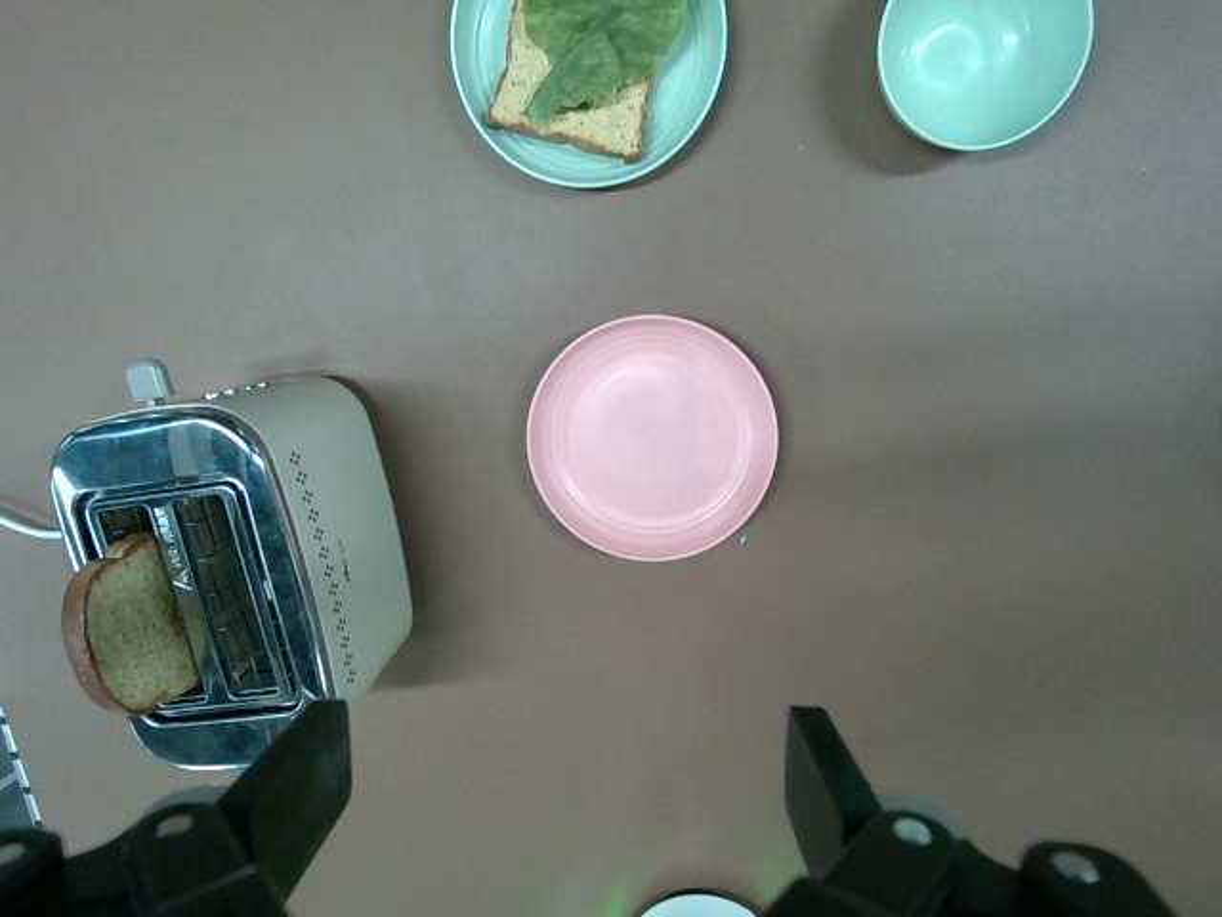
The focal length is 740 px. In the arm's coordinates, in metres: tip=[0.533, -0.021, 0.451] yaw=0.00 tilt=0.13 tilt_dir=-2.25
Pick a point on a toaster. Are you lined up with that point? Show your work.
Toaster: at (256, 482)
Spot straight below the gripper: (649, 438)
Error right in the image ≈ -0.236 m
Error up in the image ≈ 0.002 m
Image right, in the arm's axes = (cos(yaw), sin(yaw)) = (cos(0.00), sin(0.00)) = (1.000, 0.000)
Image up, in the arm's axes = (-sin(yaw), cos(yaw)) = (0.000, 1.000)
Move = error right * image right + error up * image up = -0.236 * (1.000, 0.000) + 0.002 * (0.000, 1.000) = (-0.236, 0.002) m
New position = tip + move = (0.533, -0.021) + (-0.236, 0.002) = (0.297, -0.019) m
Length of the move = sqrt((-0.236)^2 + 0.002^2) = 0.236 m
Lined up (within 0.02 m)? 0.236 >= 0.02, so no
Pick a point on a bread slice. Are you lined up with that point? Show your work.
Bread slice: at (125, 635)
Spot straight below the gripper: (649, 438)
Error right in the image ≈ -0.321 m
Error up in the image ≈ -0.091 m
Image right, in the arm's axes = (cos(yaw), sin(yaw)) = (cos(0.00), sin(0.00)) = (1.000, 0.000)
Image up, in the arm's axes = (-sin(yaw), cos(yaw)) = (0.000, 1.000)
Move = error right * image right + error up * image up = -0.321 * (1.000, 0.000) + (-0.091) * (0.000, 1.000) = (-0.321, -0.091) m
New position = tip + move = (0.533, -0.021) + (-0.321, -0.091) = (0.212, -0.112) m
Length of the move = sqrt((-0.321)^2 + (-0.091)^2) = 0.334 m
Lined up (within 0.02 m)? 0.334 >= 0.02, so no
